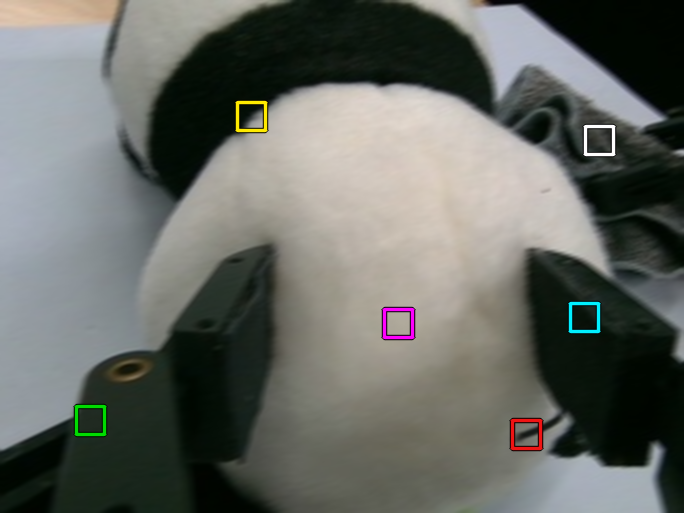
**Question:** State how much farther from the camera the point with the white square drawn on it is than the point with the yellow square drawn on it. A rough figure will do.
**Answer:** Looks like 17 cm.

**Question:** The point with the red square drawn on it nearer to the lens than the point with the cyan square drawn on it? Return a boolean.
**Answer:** false

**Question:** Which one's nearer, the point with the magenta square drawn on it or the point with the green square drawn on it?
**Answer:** I'd say the point with the green square drawn on it.

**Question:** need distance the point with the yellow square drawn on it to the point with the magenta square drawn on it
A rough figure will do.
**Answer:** My estimate is 7 cm.

